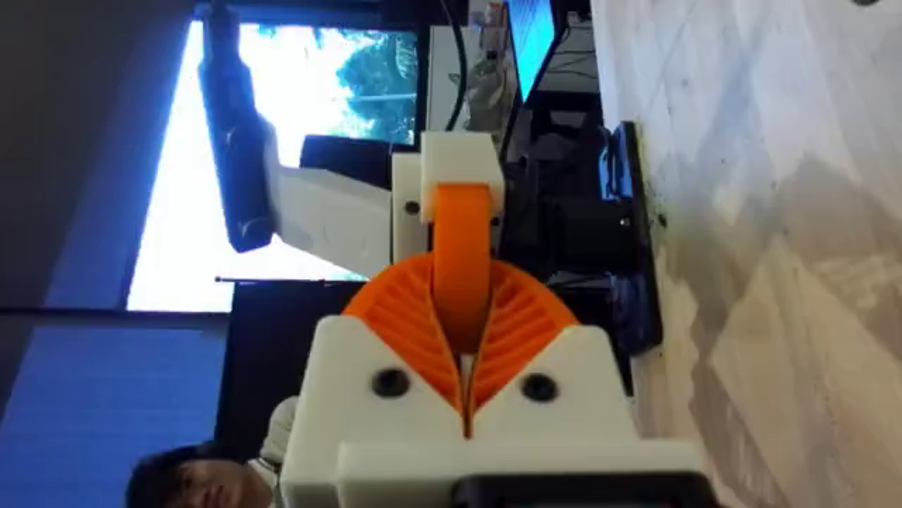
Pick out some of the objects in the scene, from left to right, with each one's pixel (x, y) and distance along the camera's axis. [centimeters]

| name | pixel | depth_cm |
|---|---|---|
| bright window | [306, 79] | 301.8 |
| computer monitor | [537, 27] | 88.9 |

